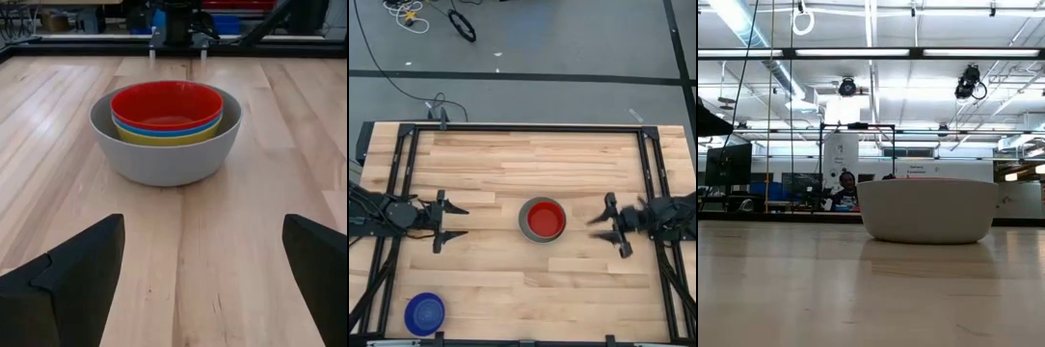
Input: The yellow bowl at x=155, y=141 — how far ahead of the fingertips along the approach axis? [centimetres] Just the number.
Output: 17.7
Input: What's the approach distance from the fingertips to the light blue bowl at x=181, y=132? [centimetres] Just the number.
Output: 17.8
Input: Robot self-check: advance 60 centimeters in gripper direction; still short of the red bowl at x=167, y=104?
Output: no
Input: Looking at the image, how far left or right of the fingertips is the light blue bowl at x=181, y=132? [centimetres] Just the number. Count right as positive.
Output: -0.8
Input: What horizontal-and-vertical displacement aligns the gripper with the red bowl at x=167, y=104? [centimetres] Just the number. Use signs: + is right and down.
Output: [-2.4, -1.1]
